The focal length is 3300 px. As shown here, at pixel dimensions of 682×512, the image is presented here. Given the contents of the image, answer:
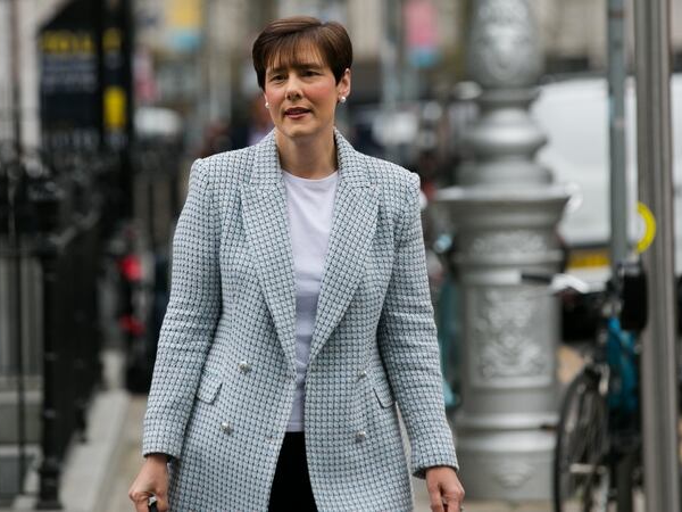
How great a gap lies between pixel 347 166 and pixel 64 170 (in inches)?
449

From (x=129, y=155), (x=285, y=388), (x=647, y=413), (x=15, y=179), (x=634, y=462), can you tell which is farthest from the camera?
(x=129, y=155)

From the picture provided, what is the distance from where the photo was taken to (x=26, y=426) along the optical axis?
49.2ft

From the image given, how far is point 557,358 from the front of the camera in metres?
15.3

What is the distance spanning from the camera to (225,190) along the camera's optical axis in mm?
6630

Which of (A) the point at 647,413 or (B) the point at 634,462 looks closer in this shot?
(A) the point at 647,413

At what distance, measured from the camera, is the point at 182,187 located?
24.3 metres

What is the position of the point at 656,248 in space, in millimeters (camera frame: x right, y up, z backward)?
(807, 19, -8465)

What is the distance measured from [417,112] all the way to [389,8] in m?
31.7

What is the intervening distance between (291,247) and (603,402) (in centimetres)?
576

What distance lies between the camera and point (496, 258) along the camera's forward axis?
1481 centimetres

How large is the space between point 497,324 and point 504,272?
0.24m

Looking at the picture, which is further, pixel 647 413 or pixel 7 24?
pixel 7 24

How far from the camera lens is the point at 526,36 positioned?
15222 mm

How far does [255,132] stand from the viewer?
31022 millimetres

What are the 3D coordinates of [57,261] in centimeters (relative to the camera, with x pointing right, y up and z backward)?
(-112, -2, -1300)

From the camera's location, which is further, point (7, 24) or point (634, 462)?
point (7, 24)

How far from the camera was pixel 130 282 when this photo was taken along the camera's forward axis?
70.0ft

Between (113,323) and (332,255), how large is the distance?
17.7m

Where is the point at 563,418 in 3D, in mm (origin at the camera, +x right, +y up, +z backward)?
(832, -606, -12370)

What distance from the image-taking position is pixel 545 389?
584 inches

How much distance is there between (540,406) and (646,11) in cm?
660

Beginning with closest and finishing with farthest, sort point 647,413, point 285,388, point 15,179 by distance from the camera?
point 285,388 < point 647,413 < point 15,179
